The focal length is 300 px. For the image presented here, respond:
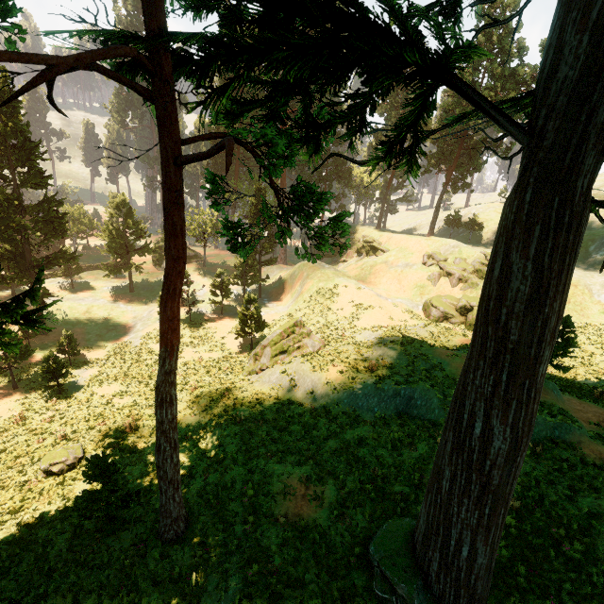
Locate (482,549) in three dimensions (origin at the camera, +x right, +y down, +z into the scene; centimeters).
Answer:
(431, 590, 720)

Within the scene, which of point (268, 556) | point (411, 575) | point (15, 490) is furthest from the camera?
point (15, 490)

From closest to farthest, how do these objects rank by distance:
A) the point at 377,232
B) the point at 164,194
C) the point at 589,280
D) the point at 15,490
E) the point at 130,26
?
the point at 164,194 < the point at 15,490 < the point at 589,280 < the point at 377,232 < the point at 130,26

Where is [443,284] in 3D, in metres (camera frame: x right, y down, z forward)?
(18.29, -2.26, 39.16)

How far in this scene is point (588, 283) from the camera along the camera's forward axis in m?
31.9

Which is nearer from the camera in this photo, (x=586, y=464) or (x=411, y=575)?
(x=411, y=575)

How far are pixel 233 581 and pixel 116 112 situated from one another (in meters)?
97.7

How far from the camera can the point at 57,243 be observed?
5428 cm

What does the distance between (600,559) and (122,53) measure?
55.7ft

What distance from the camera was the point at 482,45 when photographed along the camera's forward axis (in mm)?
36406

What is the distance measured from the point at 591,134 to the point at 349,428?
46.9 ft

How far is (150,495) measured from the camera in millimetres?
12820

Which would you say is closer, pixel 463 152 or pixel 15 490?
pixel 15 490

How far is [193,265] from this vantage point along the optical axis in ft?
177

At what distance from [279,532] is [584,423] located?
14720mm

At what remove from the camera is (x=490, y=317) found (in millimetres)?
6031

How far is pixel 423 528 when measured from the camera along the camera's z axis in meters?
8.15

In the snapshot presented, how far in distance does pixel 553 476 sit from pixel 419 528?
6.85m

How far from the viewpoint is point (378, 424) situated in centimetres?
1543

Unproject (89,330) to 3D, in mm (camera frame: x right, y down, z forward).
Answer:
(-25082, 3393, 35594)

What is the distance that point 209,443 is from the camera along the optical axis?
15.9 metres

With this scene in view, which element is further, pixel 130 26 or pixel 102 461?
pixel 130 26

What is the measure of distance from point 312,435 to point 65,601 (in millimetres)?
10332
